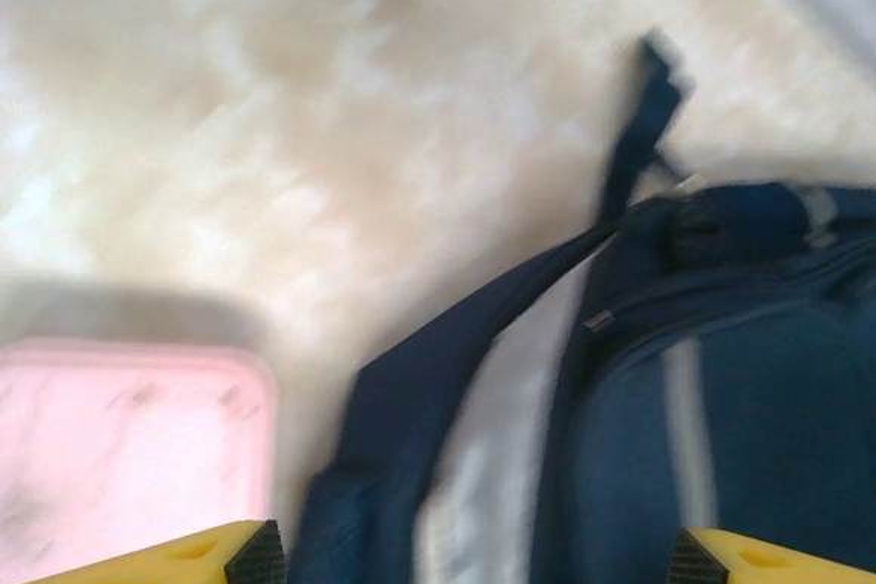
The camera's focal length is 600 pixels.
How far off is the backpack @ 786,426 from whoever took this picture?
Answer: 249 mm, roughly.
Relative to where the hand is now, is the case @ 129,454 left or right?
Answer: Left.
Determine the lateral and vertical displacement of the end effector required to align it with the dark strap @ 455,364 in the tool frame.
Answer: It's 9 mm left and 36 mm down in the gripper's frame.
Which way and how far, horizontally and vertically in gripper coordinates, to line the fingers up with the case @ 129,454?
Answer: Aligning the claw with the case @ 129,454 in the gripper frame takes 114 mm left and 47 mm down.
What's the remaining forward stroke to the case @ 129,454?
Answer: 86 mm forward.
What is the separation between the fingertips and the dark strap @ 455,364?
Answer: About 134 mm straight-line.
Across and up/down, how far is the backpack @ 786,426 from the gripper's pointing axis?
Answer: To line the gripper up with the backpack @ 786,426 in its own frame, it should move 130 mm right and 71 mm down.
